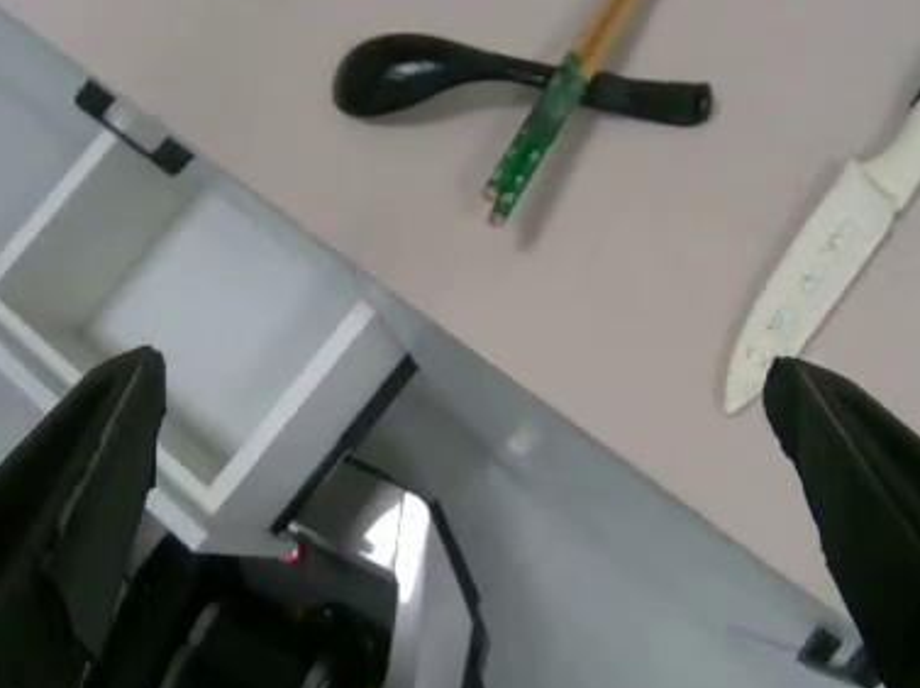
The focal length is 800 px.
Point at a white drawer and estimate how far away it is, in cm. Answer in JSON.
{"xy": [152, 259], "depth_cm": 83.5}
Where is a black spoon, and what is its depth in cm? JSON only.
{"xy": [401, 69], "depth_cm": 34.3}
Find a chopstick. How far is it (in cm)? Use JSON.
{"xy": [525, 167], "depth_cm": 32.1}
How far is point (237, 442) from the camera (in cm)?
79.7
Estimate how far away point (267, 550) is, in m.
0.782
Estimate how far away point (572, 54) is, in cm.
33.3
